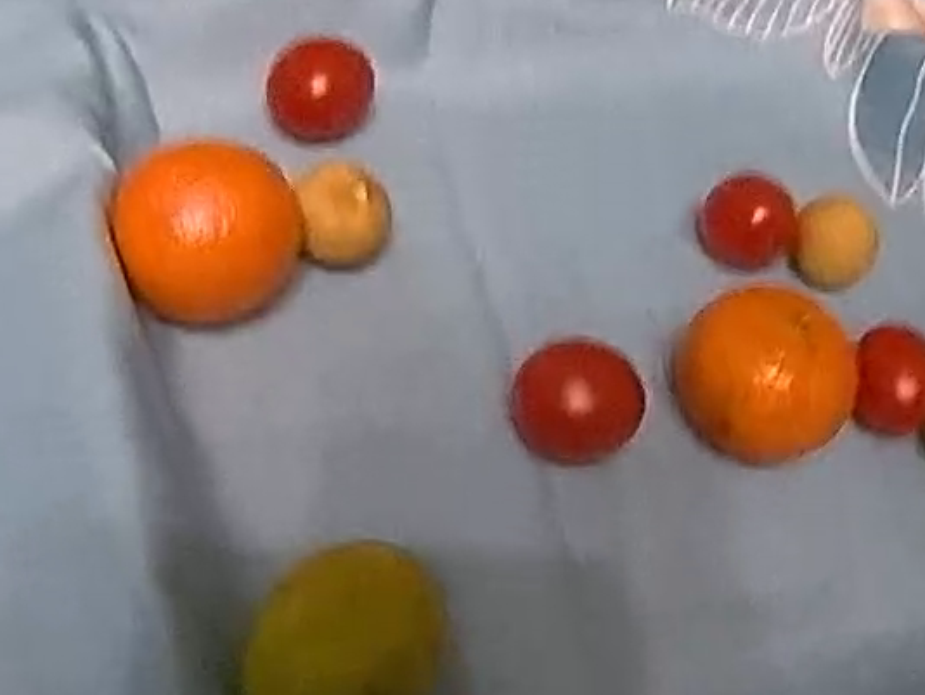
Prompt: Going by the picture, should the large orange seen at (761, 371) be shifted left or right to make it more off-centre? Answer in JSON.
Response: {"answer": "right"}

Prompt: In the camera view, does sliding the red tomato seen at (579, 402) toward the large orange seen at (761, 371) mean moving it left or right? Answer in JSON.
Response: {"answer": "right"}

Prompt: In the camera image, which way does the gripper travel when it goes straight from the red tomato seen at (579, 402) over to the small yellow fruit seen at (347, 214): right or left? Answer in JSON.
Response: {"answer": "left"}

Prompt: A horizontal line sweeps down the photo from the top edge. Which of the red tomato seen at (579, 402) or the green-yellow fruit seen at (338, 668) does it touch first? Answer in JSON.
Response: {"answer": "the red tomato"}

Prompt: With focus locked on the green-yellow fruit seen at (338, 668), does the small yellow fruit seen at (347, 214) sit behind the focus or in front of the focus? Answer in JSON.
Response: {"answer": "behind the focus"}

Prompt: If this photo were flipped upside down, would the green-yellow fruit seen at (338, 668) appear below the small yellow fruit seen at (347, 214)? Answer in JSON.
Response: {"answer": "no"}

